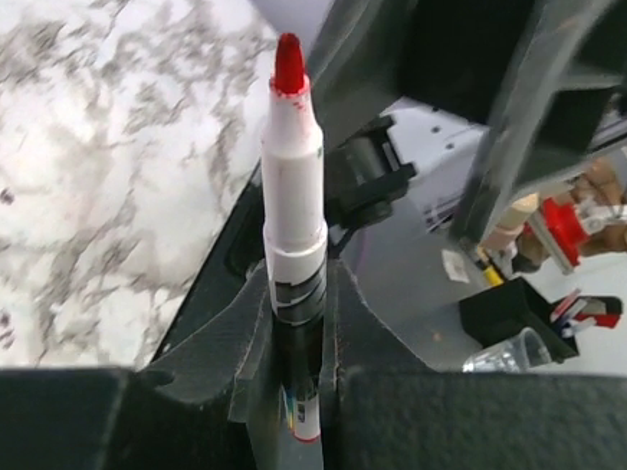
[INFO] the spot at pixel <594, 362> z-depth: 247cm.
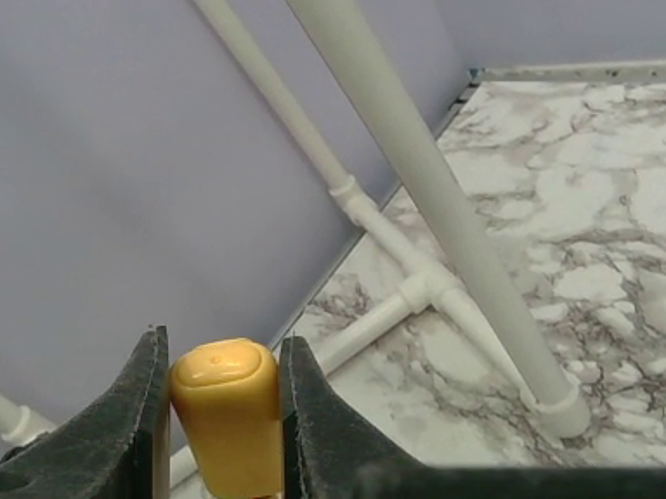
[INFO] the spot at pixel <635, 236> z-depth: 60cm.
